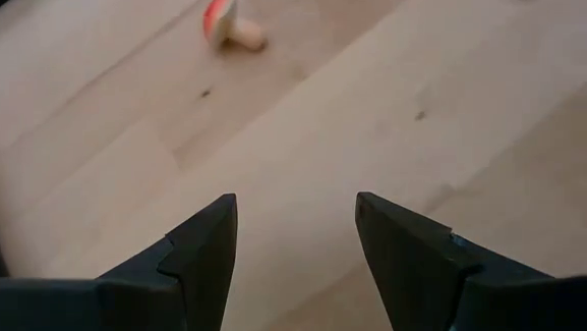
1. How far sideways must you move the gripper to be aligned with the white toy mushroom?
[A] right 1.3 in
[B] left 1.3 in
B
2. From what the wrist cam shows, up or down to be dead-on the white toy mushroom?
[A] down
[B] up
B
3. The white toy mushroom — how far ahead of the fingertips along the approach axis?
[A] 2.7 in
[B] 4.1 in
B
